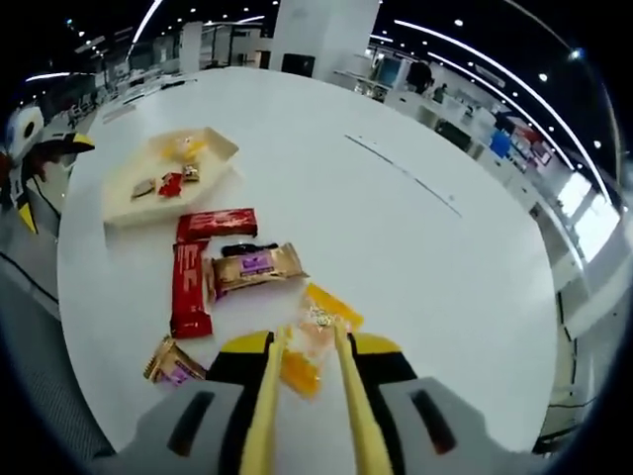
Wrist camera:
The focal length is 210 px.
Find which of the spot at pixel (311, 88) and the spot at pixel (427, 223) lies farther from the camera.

the spot at pixel (311, 88)

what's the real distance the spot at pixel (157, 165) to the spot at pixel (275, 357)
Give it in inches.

roughly 12.7 inches

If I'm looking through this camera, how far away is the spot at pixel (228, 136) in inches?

roughly 13.0 inches

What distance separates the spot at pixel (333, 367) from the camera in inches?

roughly 5.6 inches

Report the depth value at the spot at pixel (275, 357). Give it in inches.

roughly 3.1 inches

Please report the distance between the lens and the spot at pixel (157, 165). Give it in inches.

roughly 9.4 inches

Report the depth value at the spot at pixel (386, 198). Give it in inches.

roughly 11.4 inches

